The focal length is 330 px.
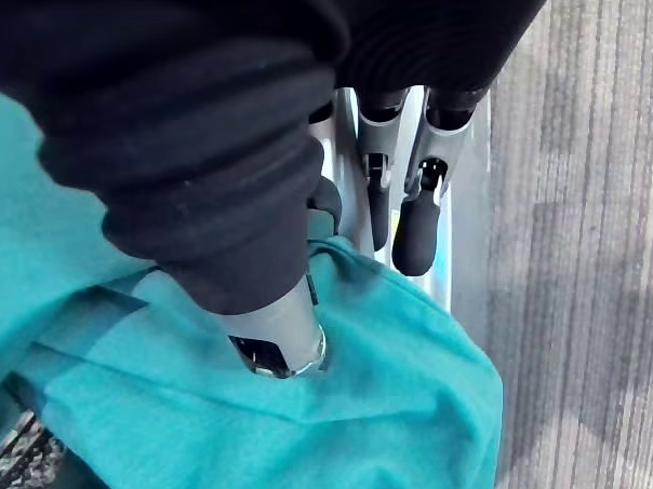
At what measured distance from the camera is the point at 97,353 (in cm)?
8.6

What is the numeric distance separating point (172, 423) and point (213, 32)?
9.4 centimetres

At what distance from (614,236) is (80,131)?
0.385 meters

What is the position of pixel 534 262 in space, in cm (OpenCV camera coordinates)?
(20.5, 1.8, 32.8)

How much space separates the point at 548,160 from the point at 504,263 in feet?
0.350

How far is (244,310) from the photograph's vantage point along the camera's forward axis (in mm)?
65

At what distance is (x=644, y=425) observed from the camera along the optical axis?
28.7cm

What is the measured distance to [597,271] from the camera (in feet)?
0.996

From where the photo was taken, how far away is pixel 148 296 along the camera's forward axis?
9.0 centimetres

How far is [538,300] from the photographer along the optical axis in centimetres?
32.7

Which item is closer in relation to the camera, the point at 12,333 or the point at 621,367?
the point at 12,333

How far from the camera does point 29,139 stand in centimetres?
8.0

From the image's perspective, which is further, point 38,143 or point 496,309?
point 496,309

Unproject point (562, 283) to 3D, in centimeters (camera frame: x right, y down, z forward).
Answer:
(22.5, 3.7, 31.7)

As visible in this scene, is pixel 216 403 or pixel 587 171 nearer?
pixel 216 403

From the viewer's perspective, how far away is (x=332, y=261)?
0.387 ft

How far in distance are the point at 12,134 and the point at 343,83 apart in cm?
8.4
